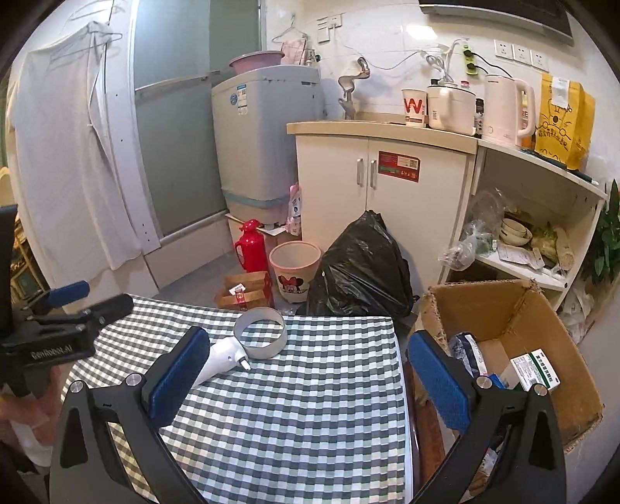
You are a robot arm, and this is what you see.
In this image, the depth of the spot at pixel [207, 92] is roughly 102.8 cm.
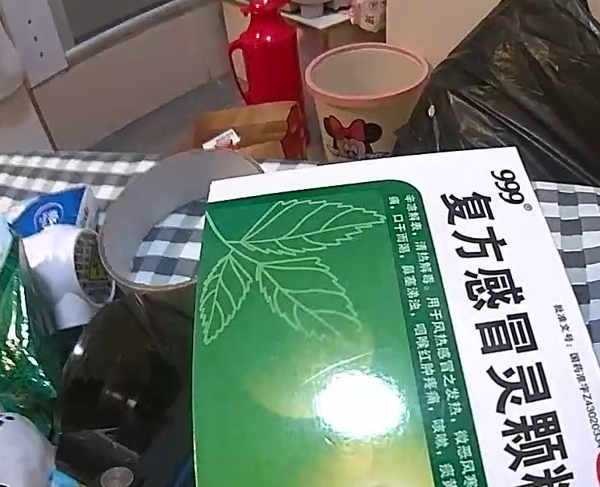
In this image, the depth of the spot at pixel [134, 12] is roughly 115.6 cm.
